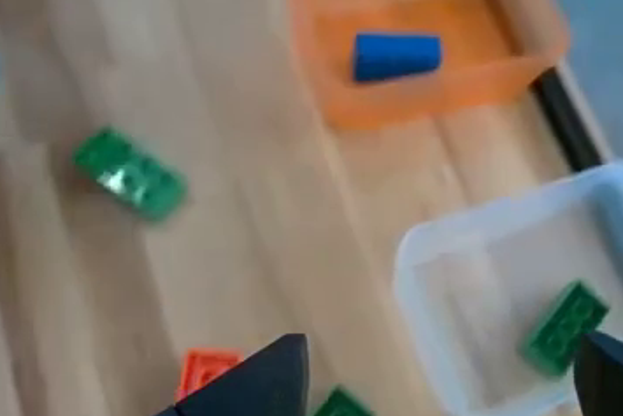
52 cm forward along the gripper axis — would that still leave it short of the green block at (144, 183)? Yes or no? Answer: No
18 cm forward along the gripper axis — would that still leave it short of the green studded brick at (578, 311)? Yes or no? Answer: Yes
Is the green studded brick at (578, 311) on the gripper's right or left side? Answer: Right
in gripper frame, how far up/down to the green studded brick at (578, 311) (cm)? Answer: 11.8 cm down
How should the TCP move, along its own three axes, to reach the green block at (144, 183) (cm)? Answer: 16.9 cm left, 2.6 cm down, 25.6 cm forward
